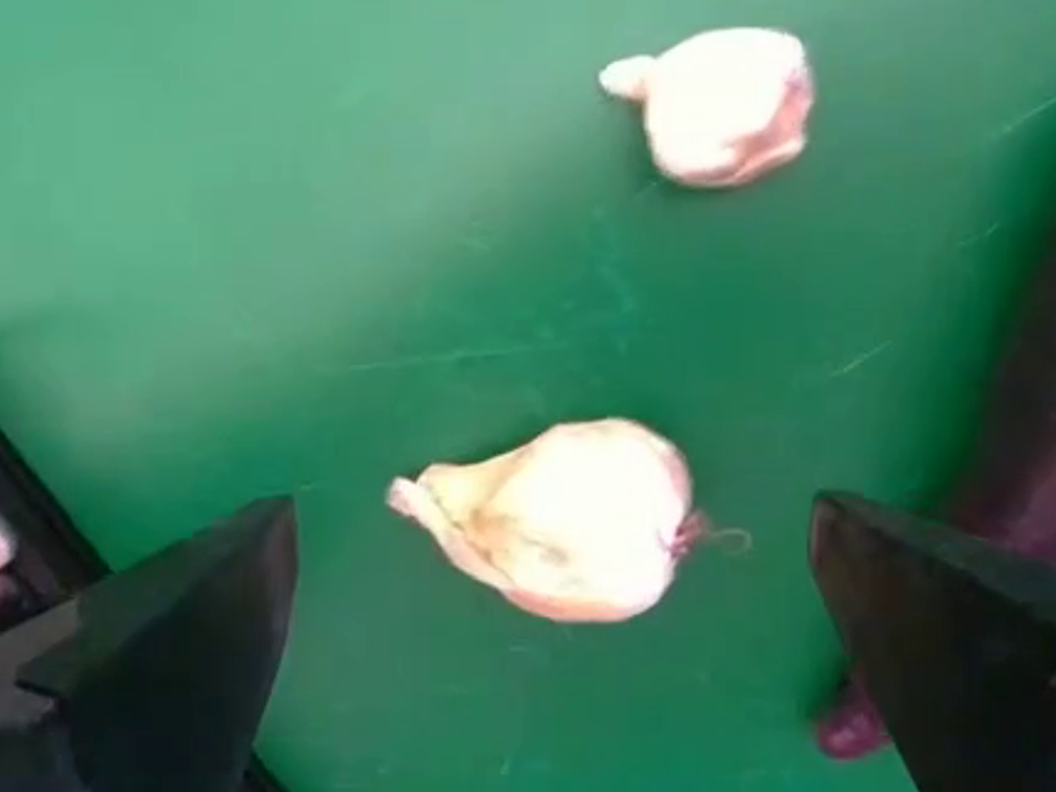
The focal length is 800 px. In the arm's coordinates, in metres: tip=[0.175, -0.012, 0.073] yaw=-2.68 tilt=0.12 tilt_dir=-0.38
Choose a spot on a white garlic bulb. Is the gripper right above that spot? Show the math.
White garlic bulb: at (568, 519)
Going straight down, the gripper lands at: (548, 418)
Offset right in the picture ~ 0.005 m
Offset up in the picture ~ -0.017 m
Picture right, in the arm's axes = (cos(yaw), sin(yaw)) = (cos(-2.68), sin(-2.68)) = (-0.895, -0.445)
Picture up, in the arm's axes = (-sin(yaw), cos(yaw)) = (0.445, -0.895)
Move = offset right * picture right + offset up * picture up = 0.005 * (-0.895, -0.445) + (-0.017) * (0.445, -0.895) = (-0.012, 0.013) m
Goal = tip + move = (0.175, -0.012) + (-0.012, 0.013) = (0.163, 0.001) m
Length of the move = sqrt((-0.012)**2 + 0.013**2) = 0.018 m
Lined up (within 0.02 m)? 0.018 < 0.02, so yes
